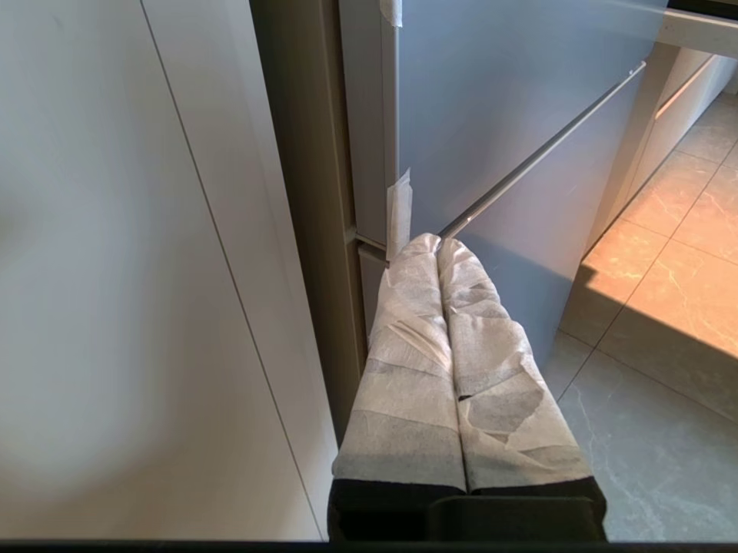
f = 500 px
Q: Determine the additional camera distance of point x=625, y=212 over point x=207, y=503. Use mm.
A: 1164 mm
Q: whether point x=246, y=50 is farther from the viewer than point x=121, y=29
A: Yes
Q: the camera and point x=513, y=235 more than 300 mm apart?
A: Yes
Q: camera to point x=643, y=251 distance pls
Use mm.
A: 1521 mm
